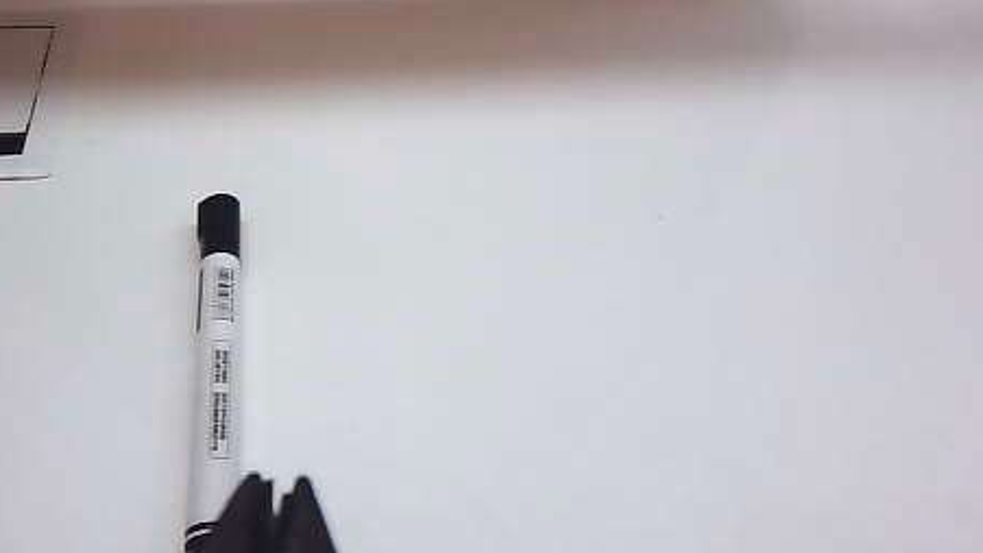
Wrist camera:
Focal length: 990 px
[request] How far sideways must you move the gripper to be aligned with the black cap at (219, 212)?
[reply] left by 5.7 centimetres
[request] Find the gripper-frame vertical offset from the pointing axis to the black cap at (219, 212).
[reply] down by 14.7 centimetres
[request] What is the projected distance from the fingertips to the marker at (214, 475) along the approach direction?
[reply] 14.7 centimetres
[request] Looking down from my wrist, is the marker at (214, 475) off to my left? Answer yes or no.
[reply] yes
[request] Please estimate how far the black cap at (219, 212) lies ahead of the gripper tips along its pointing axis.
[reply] 25.1 centimetres
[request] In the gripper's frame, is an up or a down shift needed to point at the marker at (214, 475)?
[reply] down
